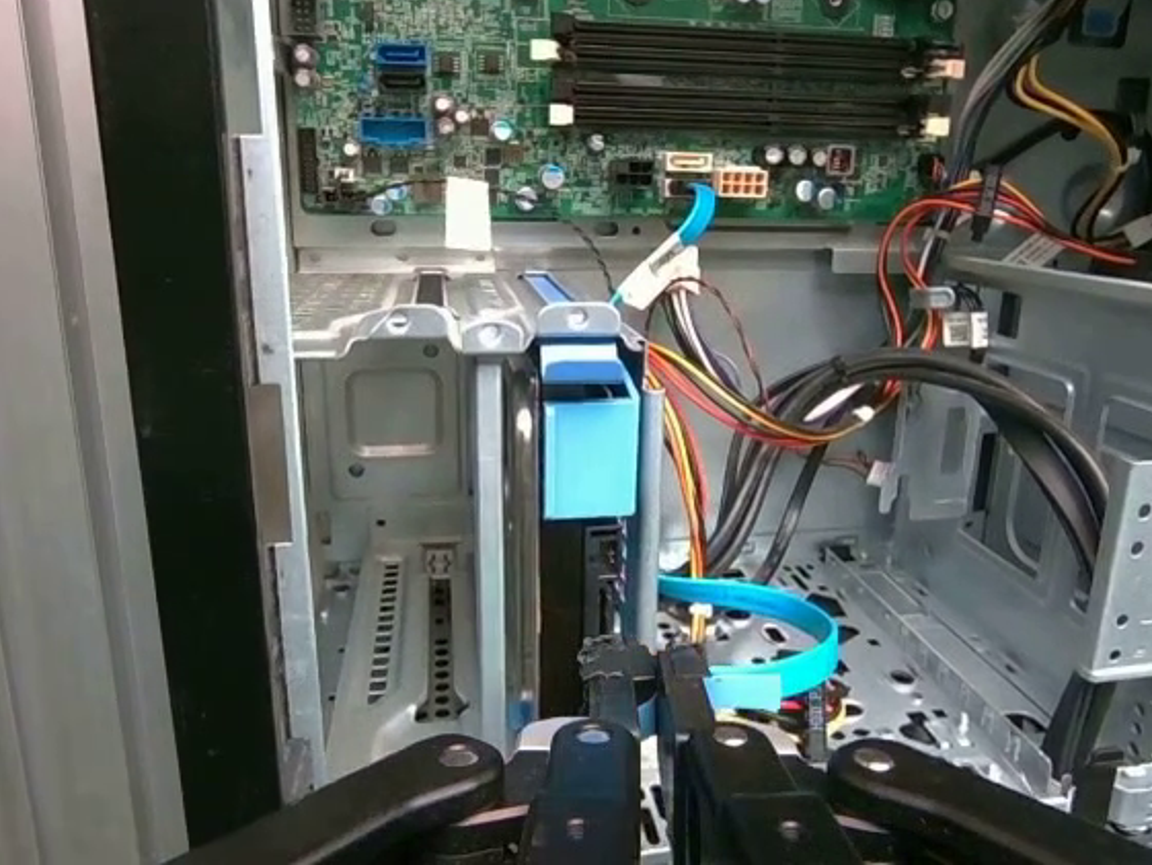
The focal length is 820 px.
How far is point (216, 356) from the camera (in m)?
0.142
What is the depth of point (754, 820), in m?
0.085
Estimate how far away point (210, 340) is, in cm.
14.1
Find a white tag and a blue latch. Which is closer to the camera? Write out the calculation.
White tag: at (467, 196), depth ≈ 24.6 cm
Blue latch: at (590, 393), depth ≈ 17.7 cm
Compare the depths: 17.7 < 24.6
Closer: blue latch
